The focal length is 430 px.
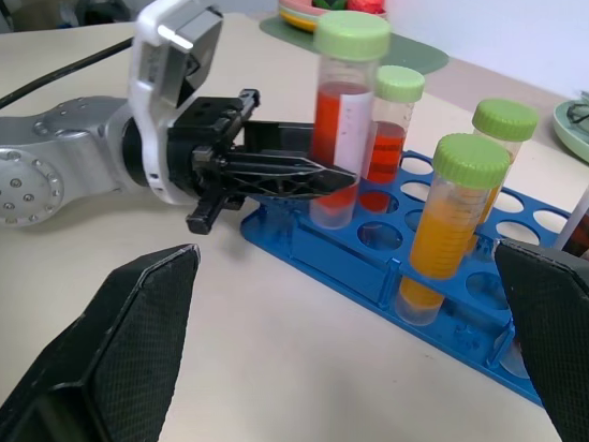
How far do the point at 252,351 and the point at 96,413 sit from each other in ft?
0.653

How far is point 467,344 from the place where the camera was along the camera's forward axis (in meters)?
0.257

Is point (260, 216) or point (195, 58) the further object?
point (260, 216)

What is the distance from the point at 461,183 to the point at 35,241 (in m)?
0.288

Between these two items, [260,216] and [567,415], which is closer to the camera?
[567,415]

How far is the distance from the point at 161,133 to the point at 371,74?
0.387 ft

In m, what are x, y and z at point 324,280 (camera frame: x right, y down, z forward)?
(0.021, 0.041, 0.294)

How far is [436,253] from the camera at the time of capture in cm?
22.7

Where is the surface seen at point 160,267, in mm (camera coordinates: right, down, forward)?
(-26, 9, 82)

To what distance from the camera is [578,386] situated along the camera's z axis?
0.069 meters

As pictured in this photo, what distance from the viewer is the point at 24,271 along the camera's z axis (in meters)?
0.285

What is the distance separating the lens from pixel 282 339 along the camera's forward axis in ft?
0.849

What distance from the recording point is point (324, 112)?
0.744ft

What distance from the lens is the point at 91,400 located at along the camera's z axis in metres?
0.058

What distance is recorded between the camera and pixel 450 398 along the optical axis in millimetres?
235

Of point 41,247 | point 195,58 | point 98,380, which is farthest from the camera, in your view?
point 41,247

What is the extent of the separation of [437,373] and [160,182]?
0.199 metres

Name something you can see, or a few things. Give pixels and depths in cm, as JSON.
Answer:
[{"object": "red tube", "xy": [341, 122], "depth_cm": 22.6}]
